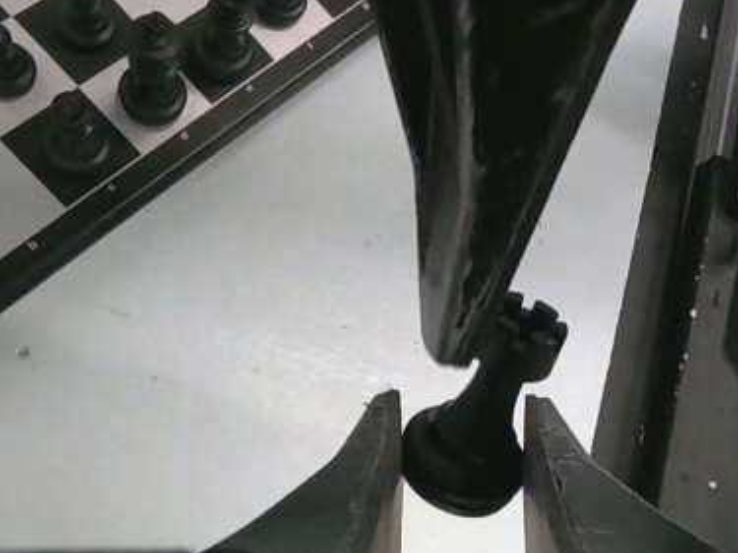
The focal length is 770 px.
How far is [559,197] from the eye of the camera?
0.390m

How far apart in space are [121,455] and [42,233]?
89mm

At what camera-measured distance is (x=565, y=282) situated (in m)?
0.380

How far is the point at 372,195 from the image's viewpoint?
0.363 meters

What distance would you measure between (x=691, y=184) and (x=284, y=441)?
269mm

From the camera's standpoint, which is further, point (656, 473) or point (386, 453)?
point (656, 473)

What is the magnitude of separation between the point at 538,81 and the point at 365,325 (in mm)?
277

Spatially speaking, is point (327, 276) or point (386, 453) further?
point (327, 276)

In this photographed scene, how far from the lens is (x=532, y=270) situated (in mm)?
376

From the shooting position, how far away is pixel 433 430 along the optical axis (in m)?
0.132

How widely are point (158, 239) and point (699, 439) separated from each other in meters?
0.278

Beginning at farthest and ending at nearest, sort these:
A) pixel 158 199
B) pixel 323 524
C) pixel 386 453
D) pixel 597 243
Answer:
pixel 597 243 > pixel 158 199 > pixel 386 453 > pixel 323 524

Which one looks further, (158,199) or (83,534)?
(158,199)

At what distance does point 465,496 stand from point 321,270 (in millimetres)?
227

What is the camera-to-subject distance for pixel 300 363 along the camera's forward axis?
33.7 cm

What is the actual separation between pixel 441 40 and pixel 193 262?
272 millimetres

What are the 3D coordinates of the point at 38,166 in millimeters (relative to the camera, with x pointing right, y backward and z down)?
(-123, -309, -41)

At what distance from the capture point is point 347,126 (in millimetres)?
368

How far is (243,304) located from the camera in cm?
33.7

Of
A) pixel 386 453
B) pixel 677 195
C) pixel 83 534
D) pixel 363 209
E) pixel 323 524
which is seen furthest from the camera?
pixel 677 195

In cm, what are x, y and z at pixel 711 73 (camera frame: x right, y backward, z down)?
(20.7, -44.5, -12.4)

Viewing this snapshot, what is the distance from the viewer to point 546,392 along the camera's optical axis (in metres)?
0.363

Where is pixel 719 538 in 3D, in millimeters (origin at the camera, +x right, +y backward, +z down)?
(177, -364, 133)
